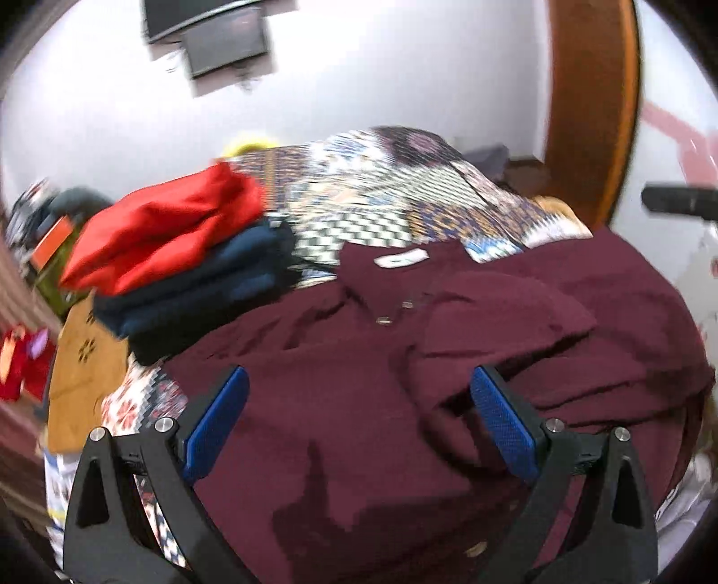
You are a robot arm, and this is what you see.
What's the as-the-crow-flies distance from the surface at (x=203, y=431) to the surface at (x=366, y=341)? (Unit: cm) 20.6 centimetres
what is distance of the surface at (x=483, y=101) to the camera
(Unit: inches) 54.2 inches
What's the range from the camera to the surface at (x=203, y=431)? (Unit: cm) 6.5 centimetres
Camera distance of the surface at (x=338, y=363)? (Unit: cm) 24.7 centimetres
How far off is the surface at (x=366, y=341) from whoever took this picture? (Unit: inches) 10.4 inches
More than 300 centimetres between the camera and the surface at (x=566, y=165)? no
